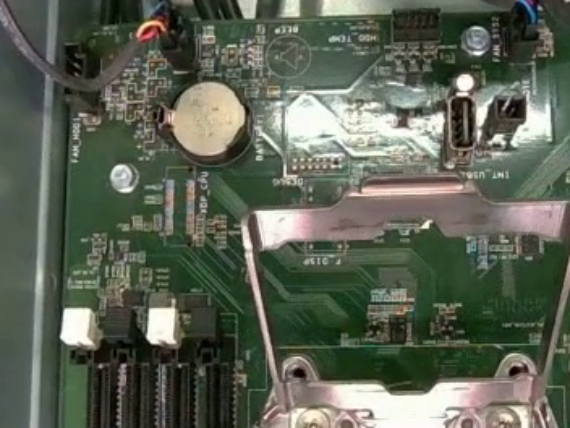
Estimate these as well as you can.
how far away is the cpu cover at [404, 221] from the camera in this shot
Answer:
16.4 centimeters
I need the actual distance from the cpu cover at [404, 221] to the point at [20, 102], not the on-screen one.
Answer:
9.9 centimeters
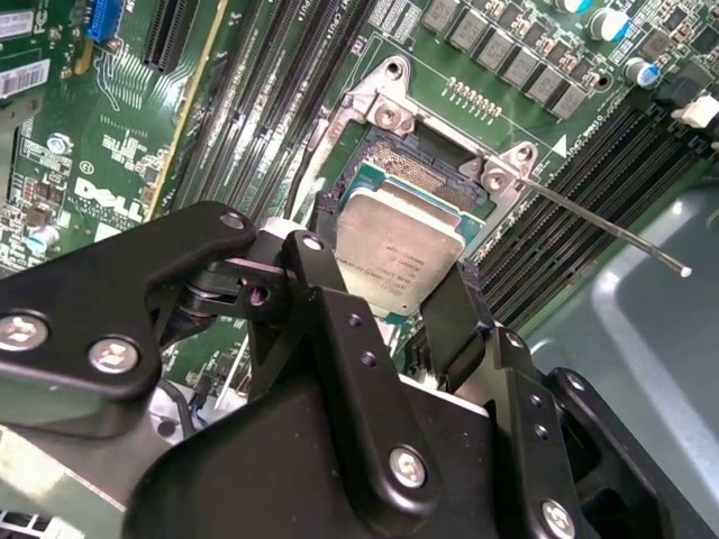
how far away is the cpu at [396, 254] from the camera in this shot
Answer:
14.9 centimeters
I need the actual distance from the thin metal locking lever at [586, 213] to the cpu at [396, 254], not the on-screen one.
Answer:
5.8 centimeters
